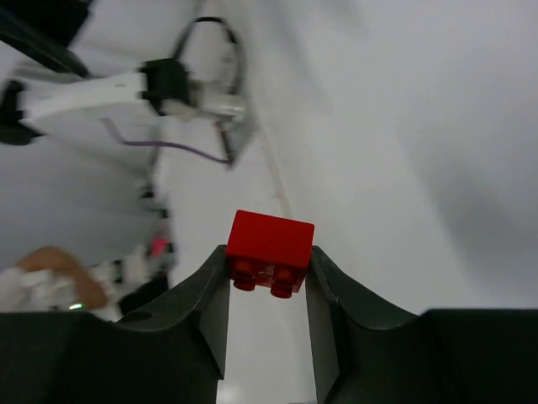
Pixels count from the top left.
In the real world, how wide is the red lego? Approximately 3.1 centimetres.
